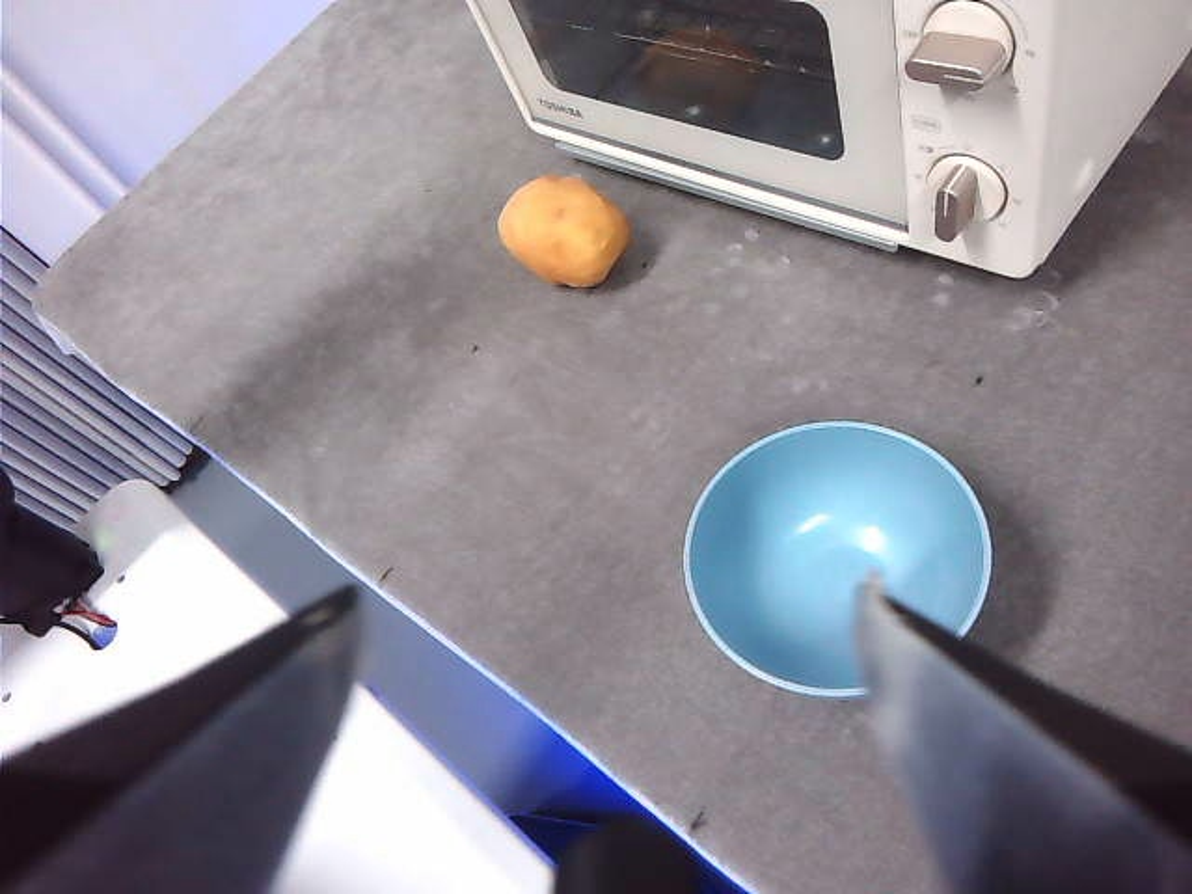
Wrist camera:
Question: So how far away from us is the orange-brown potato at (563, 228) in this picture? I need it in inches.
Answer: 19.6 in.

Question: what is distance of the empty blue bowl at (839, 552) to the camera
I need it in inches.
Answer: 15.6 in.

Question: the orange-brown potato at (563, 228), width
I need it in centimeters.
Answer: 8.1 cm.

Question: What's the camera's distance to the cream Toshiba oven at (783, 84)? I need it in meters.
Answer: 0.410 m.

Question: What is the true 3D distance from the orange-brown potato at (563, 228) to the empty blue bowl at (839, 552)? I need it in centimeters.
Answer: 24.6 cm.

